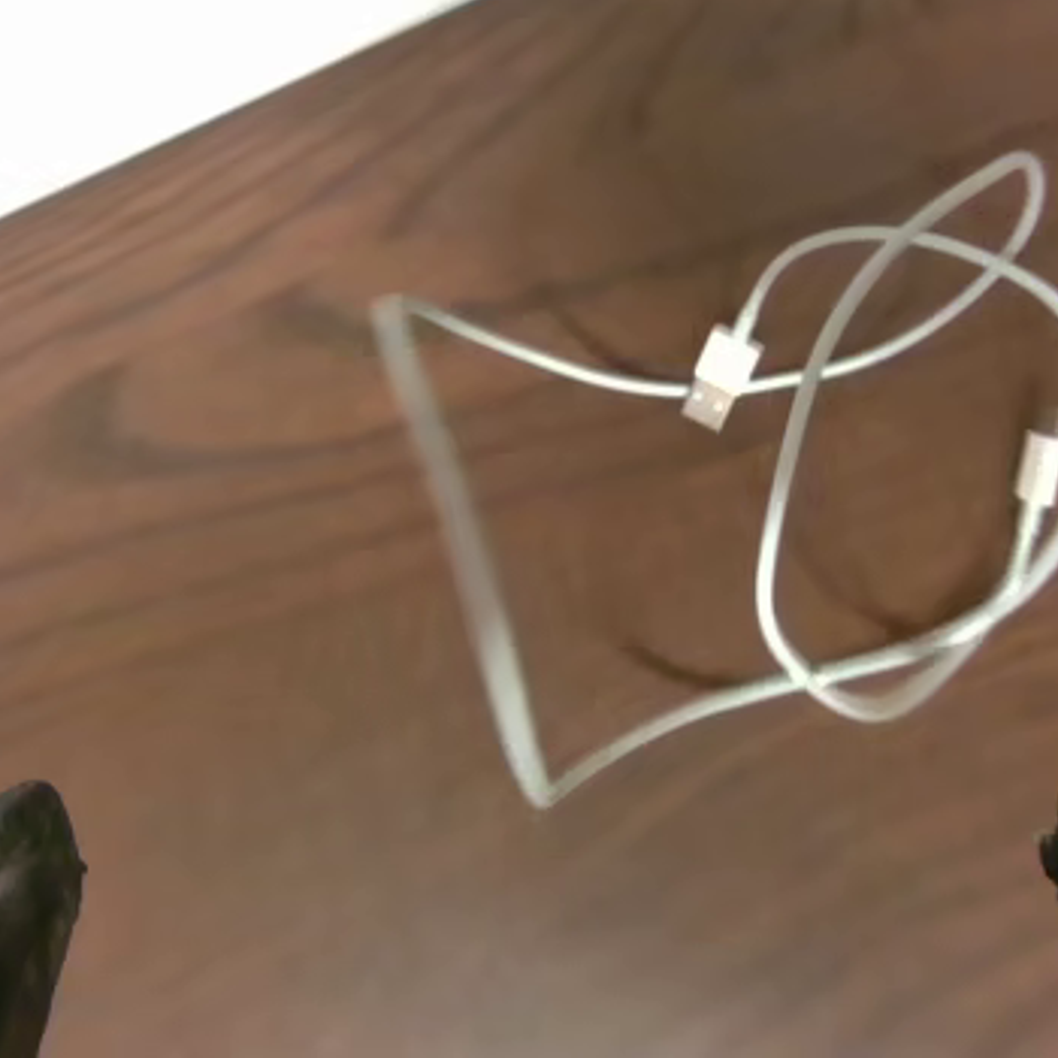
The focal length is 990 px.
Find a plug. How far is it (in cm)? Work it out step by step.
Pixel: (723, 367)
Endpoints: (702, 421), (737, 338)
Apparent size = √((737 − 702)² + (421 − 338)²) = 90 px
Real size ≈ 2.4 cm
Distance = focal length × real size ÷ apparent size = 990 × 2.4 ÷ 90 = 26.4 cm
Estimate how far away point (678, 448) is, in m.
0.268
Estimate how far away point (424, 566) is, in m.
0.276
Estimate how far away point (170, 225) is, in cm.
30.5
